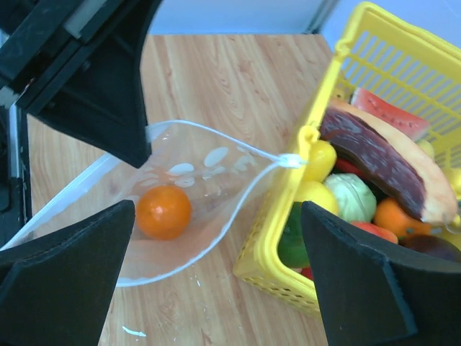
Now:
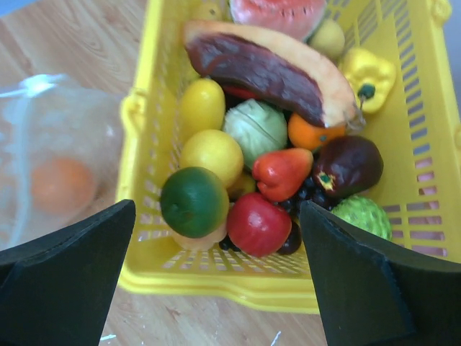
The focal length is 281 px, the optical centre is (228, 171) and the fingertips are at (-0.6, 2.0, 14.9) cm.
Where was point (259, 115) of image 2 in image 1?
[361, 188]
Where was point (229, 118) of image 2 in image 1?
[331, 181]
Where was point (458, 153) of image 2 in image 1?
out of view
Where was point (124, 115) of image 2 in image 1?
[301, 138]
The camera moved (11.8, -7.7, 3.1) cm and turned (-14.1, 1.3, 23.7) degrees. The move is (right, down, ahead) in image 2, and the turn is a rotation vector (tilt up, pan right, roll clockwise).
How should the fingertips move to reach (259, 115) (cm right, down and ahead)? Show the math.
Same point in image 1: (361, 188)
Lens distortion: small
Without the rotation = (361, 188) rotated by (14.1, -1.3, -23.7) degrees = (340, 65)
Parallax in x = 340 - 259 = 81 px
Pixels from centre = 340 - 228 = 112 px
Depth = (focal length * move right - pixels from centre * move ahead) / parallax = (281 * 11.8 - 112 * 3.1) / 81 = (3315.8 - 347.2) / 81 = 2968.6 / 81 = 36.6 cm
Right of the camera = (x - centre x) * depth / focal length = (259 - 228) * 36.6 / 281 = 4.0 cm
Down from the camera = (y - centre y) * depth / focal length = (115 - 171) * 36.6 / 281 = -7.3 cm
From the fingertips = (right, down, depth) - fingertips = (4.0, -7.3, 36.6) - (-0.6, 2.0, 14.9) = (4.6, -9.3, 21.7) cm
Would closing now pinch that exact spot? no
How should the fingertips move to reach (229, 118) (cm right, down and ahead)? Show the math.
Same point in image 1: (331, 181)
Lens distortion: small
Without the rotation = (331, 181) rotated by (14.1, -1.3, -23.7) degrees = (309, 70)
Parallax in x = 309 - 229 = 80 px
Pixels from centre = 309 - 228 = 81 px
Depth = (focal length * move right - pixels from centre * move ahead) / parallax = (281 * 11.8 - 81 * 3.1) / 80 = (3315.8 - 251.1) / 80 = 3064.7 / 80 = 38.3 cm
Right of the camera = (x - centre x) * depth / focal length = (229 - 228) * 38.3 / 281 = 0.1 cm
Down from the camera = (y - centre y) * depth / focal length = (118 - 171) * 38.3 / 281 = -7.2 cm
From the fingertips = (right, down, depth) - fingertips = (0.1, -7.2, 38.3) - (-0.6, 2.0, 14.9) = (0.7, -9.2, 23.4) cm
Would closing now pinch that exact spot? no
